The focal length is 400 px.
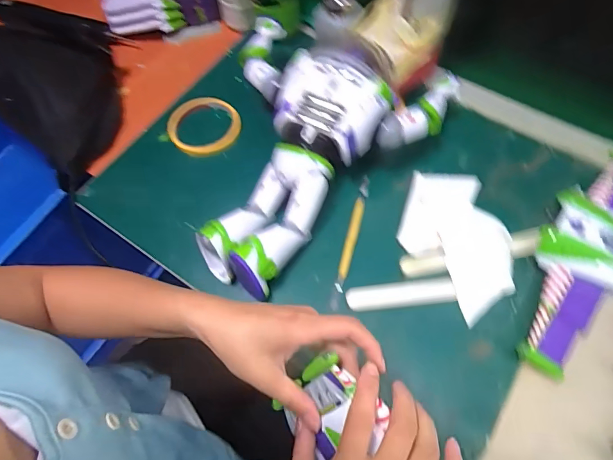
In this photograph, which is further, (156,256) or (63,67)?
(63,67)

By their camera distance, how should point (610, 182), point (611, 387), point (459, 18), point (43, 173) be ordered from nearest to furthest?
point (611, 387), point (610, 182), point (459, 18), point (43, 173)

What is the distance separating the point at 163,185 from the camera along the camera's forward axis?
501 mm

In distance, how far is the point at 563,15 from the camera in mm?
823

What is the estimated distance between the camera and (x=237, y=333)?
11.34 inches

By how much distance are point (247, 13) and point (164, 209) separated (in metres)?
0.321

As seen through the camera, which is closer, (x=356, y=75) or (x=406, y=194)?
(x=356, y=75)

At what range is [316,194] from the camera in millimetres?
429

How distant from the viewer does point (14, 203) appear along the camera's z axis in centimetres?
97.4

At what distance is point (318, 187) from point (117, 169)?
0.274 meters

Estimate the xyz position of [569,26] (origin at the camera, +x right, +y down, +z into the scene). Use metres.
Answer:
(0.551, -0.428, 0.837)

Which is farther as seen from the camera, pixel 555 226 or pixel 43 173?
pixel 43 173

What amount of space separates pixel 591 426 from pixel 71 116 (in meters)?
0.677

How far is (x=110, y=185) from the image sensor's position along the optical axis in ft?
1.635

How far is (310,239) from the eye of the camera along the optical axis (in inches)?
17.51

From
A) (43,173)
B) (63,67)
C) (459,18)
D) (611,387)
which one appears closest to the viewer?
(611,387)

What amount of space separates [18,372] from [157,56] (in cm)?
53.1

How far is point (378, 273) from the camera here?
0.436 meters

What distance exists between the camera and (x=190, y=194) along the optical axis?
496 mm

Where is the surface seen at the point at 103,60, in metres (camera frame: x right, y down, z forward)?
(-0.280, -0.234, 0.549)

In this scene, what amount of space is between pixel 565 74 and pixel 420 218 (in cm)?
75.5

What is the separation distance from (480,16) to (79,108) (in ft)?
2.629

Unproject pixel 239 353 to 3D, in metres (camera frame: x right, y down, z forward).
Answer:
(-0.048, 0.088, 0.285)
